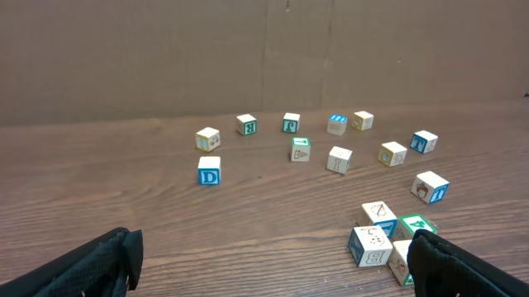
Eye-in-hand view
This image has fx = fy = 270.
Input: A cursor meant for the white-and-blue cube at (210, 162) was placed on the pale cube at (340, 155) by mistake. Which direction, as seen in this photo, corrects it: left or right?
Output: Left
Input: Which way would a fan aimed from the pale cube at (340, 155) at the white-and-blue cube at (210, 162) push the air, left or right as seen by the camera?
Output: Left
